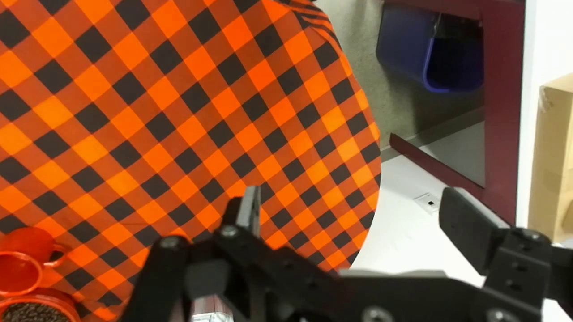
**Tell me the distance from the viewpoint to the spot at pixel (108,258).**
Around 0.65 meters.

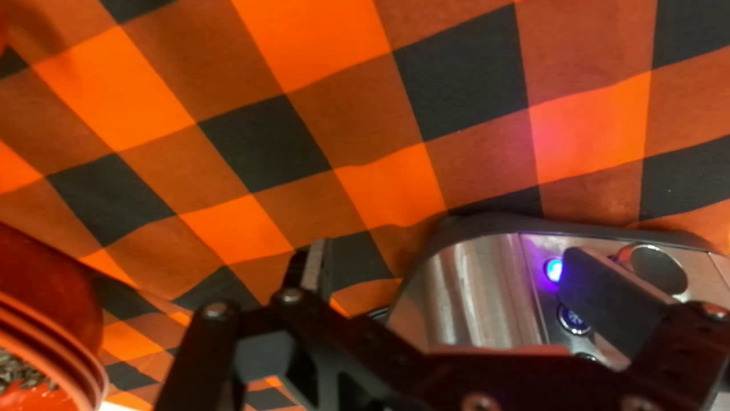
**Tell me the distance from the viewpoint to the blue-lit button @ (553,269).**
Around 0.16 meters.

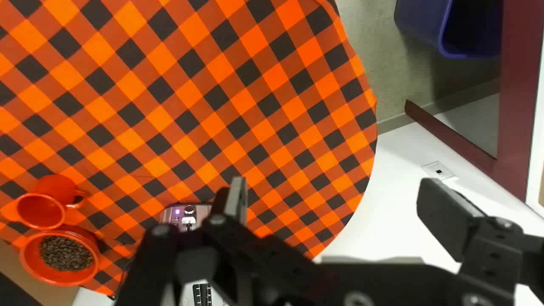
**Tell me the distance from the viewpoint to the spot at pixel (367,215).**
Around 1.06 meters.

